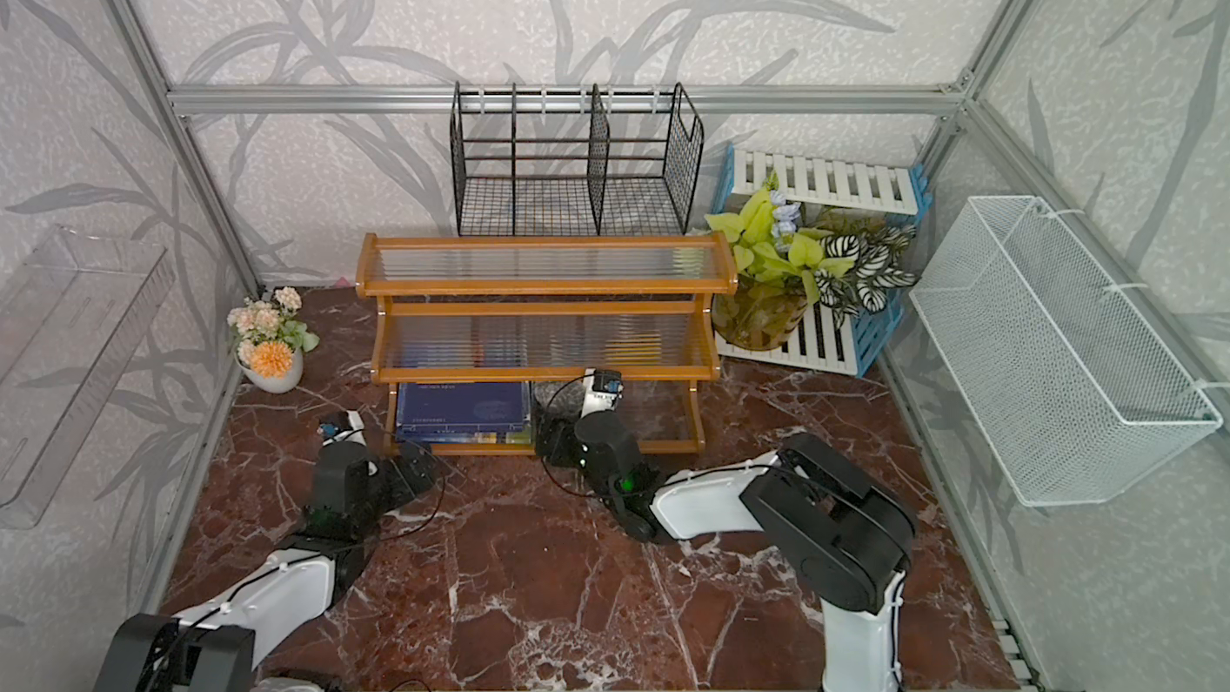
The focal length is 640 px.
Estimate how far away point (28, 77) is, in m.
0.73
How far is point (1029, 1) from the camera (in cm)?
83.9
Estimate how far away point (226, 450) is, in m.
1.01
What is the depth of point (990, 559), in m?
0.94
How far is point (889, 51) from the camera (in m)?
0.93
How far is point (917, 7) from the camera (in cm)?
88.4
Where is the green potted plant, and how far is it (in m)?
(766, 302), 1.073 m
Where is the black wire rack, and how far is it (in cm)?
(528, 159), 107.1 cm
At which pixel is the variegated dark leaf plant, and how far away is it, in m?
(873, 246), 0.913 m
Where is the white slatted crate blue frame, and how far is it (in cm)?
(824, 191), 98.7 cm
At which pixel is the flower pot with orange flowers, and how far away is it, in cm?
(270, 346), 99.7 cm
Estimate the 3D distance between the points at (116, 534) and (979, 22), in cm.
139.0
